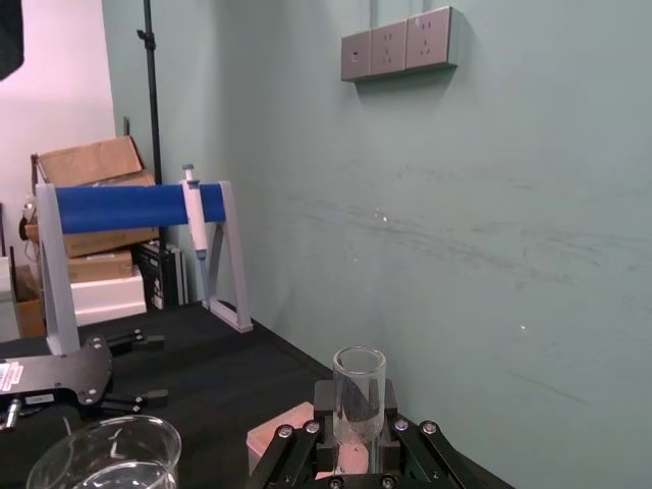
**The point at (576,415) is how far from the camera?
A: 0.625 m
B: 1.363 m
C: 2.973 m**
A: 0.625 m

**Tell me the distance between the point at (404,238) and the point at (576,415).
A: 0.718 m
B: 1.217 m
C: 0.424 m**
C: 0.424 m

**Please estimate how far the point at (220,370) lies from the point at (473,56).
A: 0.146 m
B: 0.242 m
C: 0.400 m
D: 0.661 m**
D: 0.661 m

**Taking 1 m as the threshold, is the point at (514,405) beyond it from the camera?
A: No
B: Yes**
A: No

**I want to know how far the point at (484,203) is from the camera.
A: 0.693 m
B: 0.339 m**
A: 0.693 m

